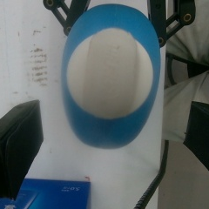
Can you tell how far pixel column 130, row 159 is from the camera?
38 centimetres, roughly.
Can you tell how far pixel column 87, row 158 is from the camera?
38 centimetres, roughly.
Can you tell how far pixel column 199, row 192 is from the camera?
107 centimetres, roughly.
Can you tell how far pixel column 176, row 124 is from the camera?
50 centimetres, roughly.
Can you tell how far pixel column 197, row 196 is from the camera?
108 centimetres, roughly.
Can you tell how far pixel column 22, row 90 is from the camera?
36 centimetres, roughly.
